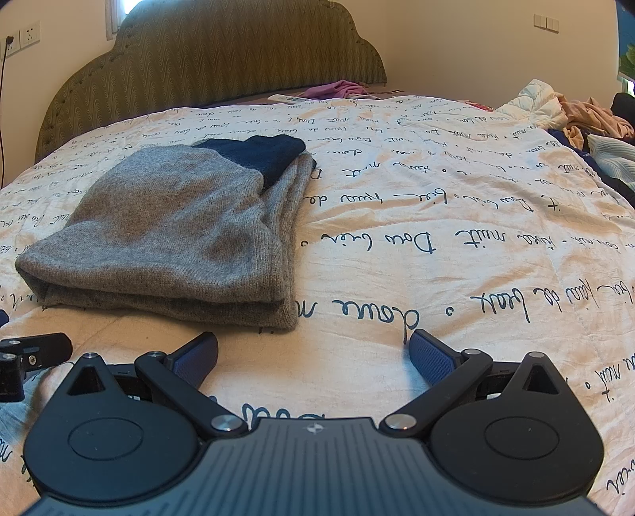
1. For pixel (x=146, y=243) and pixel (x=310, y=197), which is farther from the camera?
pixel (x=310, y=197)
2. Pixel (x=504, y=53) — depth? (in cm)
about 118.6 centimetres
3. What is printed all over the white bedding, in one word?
Writing
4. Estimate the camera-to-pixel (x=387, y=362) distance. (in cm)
about 13.2 centimetres
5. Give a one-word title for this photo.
Bedroom
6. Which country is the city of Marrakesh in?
Marrakesh is in Morocco.
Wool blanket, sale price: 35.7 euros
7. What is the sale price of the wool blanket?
35.7 euros
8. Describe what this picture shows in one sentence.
A black two-fingered gripper faces a bed with white, script-printed bedding, where a folded grey knitted garment lies in front of a curved headboard and more clothes are piled at the right.
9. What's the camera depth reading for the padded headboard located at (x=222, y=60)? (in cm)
about 98.9 centimetres
